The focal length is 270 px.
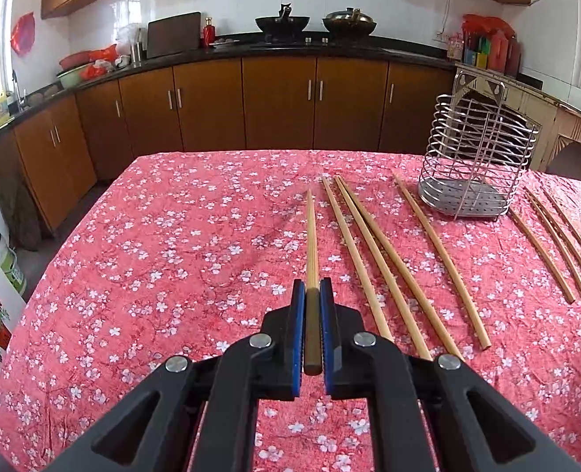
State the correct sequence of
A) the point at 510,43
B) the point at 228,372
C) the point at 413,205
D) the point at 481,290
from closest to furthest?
the point at 228,372 → the point at 481,290 → the point at 413,205 → the point at 510,43

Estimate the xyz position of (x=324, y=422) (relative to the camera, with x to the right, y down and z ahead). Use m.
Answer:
(0.018, 0.116, 0.139)

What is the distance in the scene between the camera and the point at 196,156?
0.414 meters

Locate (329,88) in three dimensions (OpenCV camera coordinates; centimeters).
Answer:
(18.7, -75.0, 123.5)

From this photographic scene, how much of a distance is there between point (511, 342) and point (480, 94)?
50.11 inches

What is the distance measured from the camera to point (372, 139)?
1.424 metres

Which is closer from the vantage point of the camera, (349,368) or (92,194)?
(349,368)

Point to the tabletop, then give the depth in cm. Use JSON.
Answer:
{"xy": [159, 241], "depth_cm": 26.5}

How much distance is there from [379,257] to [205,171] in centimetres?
26.9

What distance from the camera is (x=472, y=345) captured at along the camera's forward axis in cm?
16.7

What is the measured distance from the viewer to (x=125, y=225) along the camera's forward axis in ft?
0.930

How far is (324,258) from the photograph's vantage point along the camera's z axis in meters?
0.247

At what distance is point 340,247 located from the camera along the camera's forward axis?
258 millimetres

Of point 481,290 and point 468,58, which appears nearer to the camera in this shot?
point 481,290

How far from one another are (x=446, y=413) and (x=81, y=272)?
1.032 ft

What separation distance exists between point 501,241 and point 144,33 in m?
2.278

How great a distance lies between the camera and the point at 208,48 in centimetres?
136.6

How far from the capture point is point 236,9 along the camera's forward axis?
4.371 ft

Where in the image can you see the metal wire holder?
(477, 165)
